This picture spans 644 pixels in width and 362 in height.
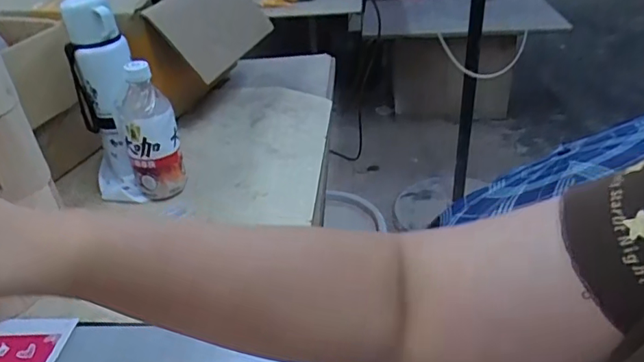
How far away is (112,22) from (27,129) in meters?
0.183

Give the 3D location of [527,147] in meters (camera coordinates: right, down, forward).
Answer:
(0.844, -0.139, 2.136)

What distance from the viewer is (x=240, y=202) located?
705 millimetres

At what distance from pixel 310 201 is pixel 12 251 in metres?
0.481

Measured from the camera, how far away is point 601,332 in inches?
9.70

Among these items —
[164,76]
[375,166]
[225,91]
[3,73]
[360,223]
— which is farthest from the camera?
[375,166]

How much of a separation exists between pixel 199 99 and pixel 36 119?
0.269 metres

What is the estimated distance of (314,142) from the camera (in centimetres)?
81.1

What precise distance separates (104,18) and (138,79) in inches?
3.42

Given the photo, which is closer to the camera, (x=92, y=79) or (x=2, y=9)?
(x=92, y=79)

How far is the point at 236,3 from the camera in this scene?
3.258 feet

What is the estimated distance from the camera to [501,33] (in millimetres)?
2185

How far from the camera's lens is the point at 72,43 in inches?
26.73

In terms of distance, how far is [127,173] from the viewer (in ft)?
2.424

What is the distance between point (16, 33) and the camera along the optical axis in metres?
0.781

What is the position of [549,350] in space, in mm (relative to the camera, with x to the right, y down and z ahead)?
(113, 84, 258)

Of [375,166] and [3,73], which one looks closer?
[3,73]

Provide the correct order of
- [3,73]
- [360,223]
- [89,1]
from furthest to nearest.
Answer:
[360,223] > [89,1] > [3,73]

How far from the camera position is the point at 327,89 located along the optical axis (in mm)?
988

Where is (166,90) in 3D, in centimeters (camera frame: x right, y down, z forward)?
(-28.1, -16.3, 94.2)

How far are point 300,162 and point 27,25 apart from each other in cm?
44.9

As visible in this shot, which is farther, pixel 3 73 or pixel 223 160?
pixel 223 160

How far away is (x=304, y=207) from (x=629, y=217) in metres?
0.479
